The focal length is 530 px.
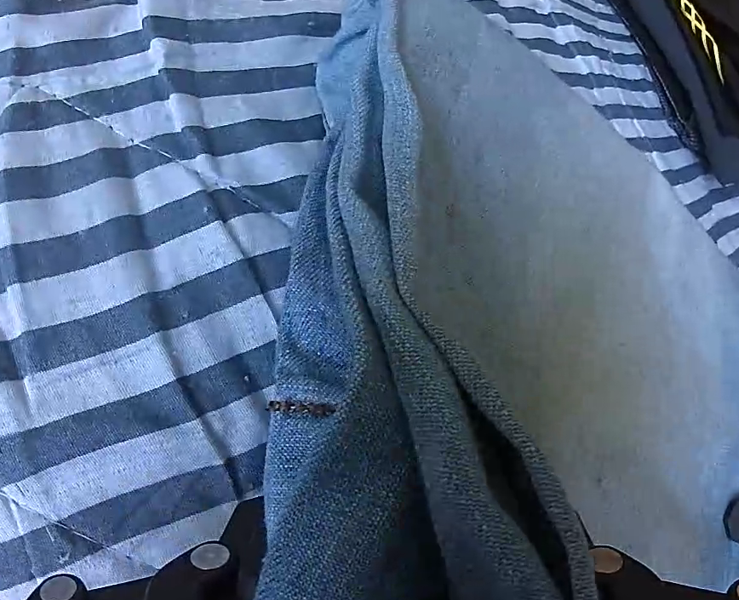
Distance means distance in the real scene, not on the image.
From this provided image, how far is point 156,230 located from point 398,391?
81mm

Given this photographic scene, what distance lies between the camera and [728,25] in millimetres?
295

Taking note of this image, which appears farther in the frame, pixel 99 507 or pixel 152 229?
pixel 152 229

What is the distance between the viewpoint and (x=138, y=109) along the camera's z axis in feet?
0.465

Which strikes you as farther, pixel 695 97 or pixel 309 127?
pixel 695 97

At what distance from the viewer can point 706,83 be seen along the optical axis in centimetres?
28.7

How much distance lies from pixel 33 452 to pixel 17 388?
15 millimetres

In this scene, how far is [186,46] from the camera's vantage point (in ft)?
0.516

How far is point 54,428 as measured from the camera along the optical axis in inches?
4.11

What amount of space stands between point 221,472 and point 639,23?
1.344 feet

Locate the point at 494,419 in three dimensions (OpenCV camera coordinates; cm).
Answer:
(2.2, 2.1, 9.1)

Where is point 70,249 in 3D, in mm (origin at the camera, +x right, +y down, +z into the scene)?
(-76, -13, 119)

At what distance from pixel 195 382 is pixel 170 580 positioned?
0.055 meters

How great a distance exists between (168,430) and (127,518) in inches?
0.92

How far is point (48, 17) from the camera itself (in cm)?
13.7

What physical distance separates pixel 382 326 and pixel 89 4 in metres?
0.157

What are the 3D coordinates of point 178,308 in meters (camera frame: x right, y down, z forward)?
(-0.048, 0.002, 0.128)

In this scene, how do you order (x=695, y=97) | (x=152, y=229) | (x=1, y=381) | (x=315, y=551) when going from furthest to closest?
(x=695, y=97) > (x=152, y=229) > (x=1, y=381) > (x=315, y=551)

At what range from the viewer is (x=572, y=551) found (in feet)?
0.246

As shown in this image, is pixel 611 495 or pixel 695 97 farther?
pixel 695 97

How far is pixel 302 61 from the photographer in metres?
0.179

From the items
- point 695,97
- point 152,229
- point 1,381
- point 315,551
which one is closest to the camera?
point 315,551

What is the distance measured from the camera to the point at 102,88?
0.139 meters
